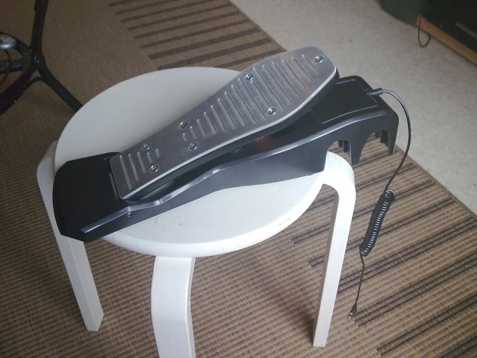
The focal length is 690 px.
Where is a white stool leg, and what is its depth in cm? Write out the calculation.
Location: (336, 242)
Endpoints: (323, 346), (344, 160)
Size in the image = sqrt((344 - 323)^2 + (346 - 160)^2) = 187 px
True size ≈ 21.9 cm
Distance from the camera = focal length * true size / size in the image = 690 * 21.9 / 187 = 80.8 cm
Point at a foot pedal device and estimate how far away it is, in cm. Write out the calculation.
Location: (226, 145)
Endpoints: (55, 212), (368, 88)
Size in the image = sqrt((368 - 55)^2 + (212 - 88)^2) = 337 px
True size ≈ 35.1 cm
Distance from the camera = focal length * true size / size in the image = 690 * 35.1 / 337 = 71.9 cm
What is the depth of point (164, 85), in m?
0.90
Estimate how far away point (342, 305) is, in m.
1.03
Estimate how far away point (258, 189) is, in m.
0.76
